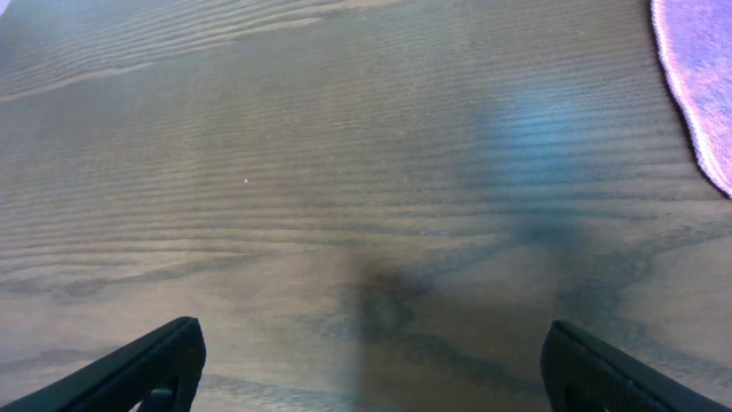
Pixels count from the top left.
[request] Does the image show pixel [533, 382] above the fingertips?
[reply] no
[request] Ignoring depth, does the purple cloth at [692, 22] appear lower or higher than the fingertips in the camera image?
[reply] higher
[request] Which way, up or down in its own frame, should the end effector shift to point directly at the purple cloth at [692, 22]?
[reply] up
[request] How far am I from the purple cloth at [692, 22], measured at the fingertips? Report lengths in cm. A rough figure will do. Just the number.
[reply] 23
